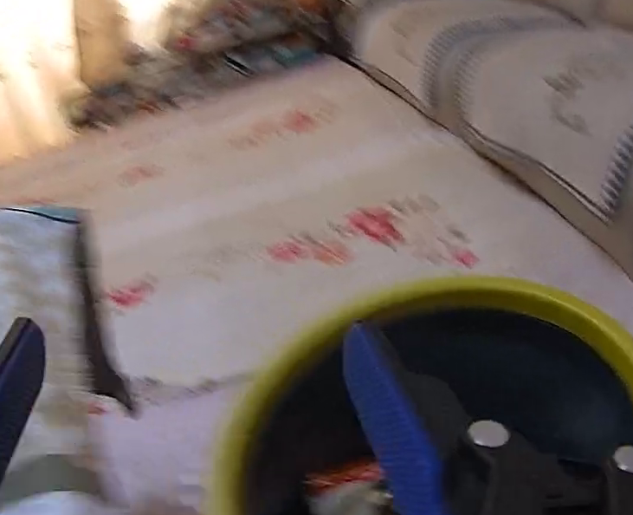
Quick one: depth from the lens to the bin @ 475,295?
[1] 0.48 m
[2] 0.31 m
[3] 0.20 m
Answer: [2]
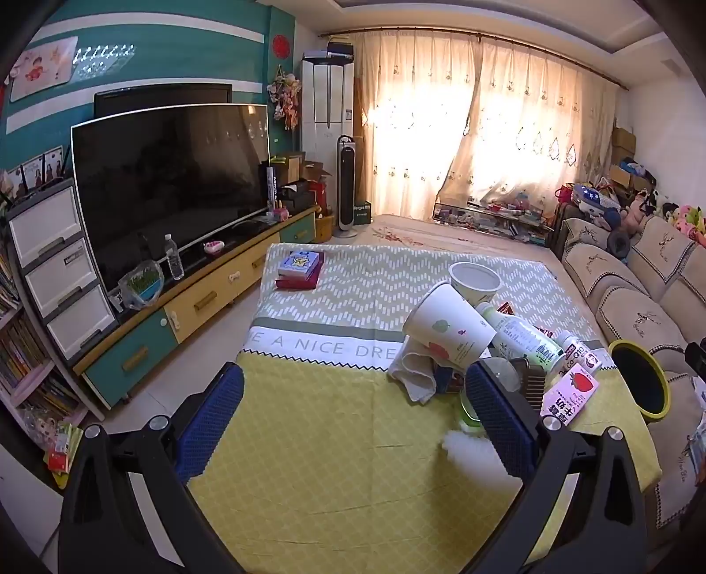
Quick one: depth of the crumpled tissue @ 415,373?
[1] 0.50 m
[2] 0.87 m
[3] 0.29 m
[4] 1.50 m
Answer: [3]
